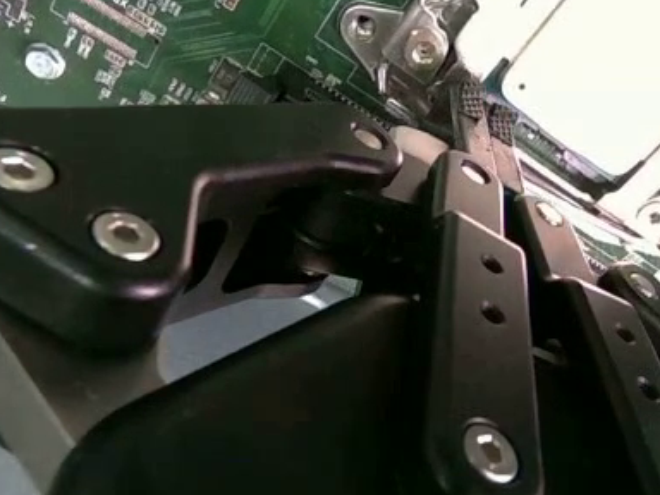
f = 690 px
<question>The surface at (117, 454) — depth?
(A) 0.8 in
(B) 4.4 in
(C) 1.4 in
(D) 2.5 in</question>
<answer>D</answer>
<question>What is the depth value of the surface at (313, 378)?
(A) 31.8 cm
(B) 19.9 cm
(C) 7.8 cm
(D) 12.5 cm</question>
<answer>C</answer>
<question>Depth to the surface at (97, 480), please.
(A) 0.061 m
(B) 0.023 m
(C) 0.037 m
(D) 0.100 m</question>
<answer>A</answer>
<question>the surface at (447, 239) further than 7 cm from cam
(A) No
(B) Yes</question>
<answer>B</answer>
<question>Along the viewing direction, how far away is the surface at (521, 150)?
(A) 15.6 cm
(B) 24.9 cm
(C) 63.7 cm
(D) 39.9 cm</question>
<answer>A</answer>
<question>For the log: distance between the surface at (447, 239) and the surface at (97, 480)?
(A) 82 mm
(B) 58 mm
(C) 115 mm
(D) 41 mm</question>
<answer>B</answer>
